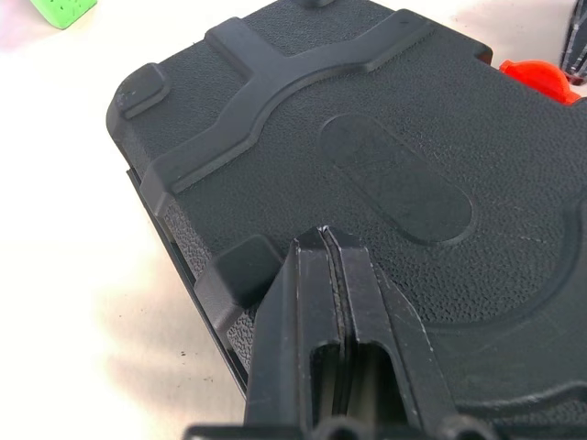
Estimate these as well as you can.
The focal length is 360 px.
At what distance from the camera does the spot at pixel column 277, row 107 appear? 14.0 centimetres
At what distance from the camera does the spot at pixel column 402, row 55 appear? 14.3 centimetres
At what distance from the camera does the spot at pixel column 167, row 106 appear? 15.2 centimetres
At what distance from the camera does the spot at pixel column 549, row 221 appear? 10.0 centimetres
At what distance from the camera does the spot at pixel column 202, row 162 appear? 13.1 centimetres
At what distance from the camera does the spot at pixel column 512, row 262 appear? 9.6 centimetres
